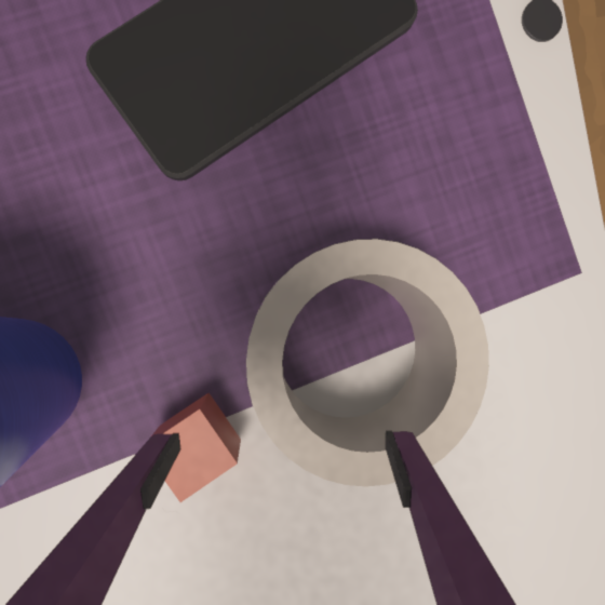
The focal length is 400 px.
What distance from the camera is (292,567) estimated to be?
0.22 meters

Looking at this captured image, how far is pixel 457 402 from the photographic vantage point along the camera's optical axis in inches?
6.83

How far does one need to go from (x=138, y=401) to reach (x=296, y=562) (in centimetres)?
12.2

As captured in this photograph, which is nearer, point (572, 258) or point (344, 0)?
point (344, 0)

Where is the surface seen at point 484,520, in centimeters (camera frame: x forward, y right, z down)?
(22.8, 10.4, 12.4)

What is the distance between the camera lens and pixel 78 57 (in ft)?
0.66

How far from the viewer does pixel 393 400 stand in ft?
0.71

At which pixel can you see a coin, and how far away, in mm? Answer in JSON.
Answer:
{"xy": [541, 19], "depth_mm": 222}

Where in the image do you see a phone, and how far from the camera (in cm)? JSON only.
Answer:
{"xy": [231, 67], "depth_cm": 20.0}

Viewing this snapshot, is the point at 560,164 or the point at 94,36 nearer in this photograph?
the point at 94,36

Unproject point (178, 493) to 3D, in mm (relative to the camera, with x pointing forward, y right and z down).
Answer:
(180, -56, 86)

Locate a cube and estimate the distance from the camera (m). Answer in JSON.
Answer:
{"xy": [200, 446], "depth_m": 0.180}

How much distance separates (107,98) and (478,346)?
0.709ft

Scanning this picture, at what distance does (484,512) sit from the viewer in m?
0.23

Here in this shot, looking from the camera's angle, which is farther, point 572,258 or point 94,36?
point 572,258

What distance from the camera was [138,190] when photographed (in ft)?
0.67

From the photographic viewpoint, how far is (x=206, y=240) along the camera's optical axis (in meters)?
0.21

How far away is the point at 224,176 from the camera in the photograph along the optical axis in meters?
0.21

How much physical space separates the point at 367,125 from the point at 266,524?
222mm
